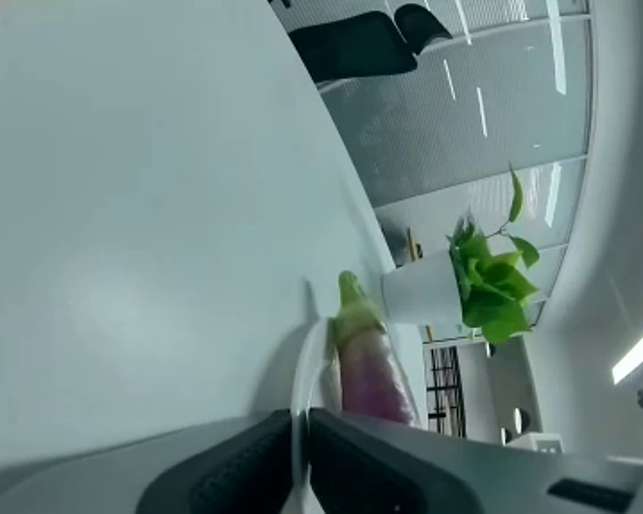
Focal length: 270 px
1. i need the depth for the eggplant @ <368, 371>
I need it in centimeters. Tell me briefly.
The eggplant @ <368, 371> lies at roughly 13.4 cm from the camera.
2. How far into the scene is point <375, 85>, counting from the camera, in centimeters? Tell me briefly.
Along the camera's viewing axis, point <375, 85> is 165.4 cm out.
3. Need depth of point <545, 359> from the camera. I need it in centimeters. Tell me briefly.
The estimated depth of point <545, 359> from the camera is 323.2 cm.
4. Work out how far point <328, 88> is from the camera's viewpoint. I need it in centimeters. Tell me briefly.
From where the picture was taken, point <328, 88> is about 169.7 cm away.
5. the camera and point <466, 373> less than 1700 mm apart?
no
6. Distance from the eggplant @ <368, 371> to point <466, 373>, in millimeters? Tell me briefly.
Between point <466, 373> and the eggplant @ <368, 371>, the distance is 5075 mm.
